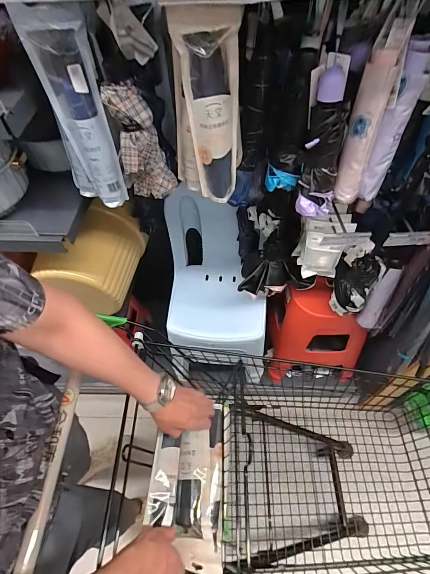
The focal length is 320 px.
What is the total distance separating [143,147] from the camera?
56.0cm

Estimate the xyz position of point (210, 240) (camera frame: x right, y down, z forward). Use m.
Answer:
(-0.015, -0.153, 1.065)

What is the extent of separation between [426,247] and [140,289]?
1.234 metres

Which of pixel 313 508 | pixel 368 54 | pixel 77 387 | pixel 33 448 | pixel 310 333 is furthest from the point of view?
pixel 310 333

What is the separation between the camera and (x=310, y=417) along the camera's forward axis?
98.0 centimetres

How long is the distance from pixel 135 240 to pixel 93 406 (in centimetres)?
89.4

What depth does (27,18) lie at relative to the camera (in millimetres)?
460

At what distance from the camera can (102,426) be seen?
4.558 feet

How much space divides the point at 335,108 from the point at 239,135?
18.4 cm

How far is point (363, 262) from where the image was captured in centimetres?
77.7

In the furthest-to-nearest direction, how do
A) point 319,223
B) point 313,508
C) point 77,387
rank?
point 313,508, point 319,223, point 77,387

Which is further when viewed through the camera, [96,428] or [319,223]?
[96,428]

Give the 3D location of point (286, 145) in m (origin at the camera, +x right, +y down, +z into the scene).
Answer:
(0.133, -0.263, 0.596)

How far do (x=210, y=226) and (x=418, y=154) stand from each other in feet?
1.913

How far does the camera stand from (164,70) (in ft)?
1.938

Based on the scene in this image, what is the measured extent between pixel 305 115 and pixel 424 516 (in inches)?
37.41

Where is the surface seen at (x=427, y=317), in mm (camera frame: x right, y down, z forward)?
(500, 71, 753)

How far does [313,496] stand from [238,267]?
0.699m

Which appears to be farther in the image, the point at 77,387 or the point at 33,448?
the point at 77,387

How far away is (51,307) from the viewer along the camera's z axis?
40.2 centimetres

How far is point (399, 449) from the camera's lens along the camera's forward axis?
86.7cm

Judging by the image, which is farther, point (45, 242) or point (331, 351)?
point (331, 351)

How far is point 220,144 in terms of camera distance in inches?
21.69
